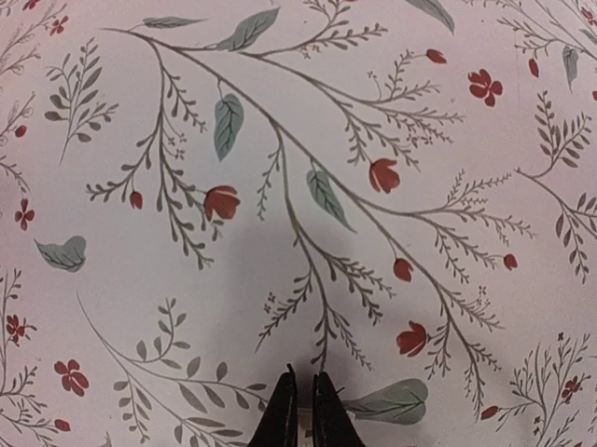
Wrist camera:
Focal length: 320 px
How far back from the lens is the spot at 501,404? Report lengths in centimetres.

Approx. 9.5 cm.

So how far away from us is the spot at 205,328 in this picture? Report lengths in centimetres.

Approx. 9.6 cm.

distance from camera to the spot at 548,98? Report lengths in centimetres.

Approx. 10.5 cm.

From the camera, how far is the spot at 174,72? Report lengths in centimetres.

Approx. 10.2 cm.

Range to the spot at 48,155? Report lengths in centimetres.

Approx. 9.9 cm.

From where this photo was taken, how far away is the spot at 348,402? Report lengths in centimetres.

Approx. 9.5 cm.

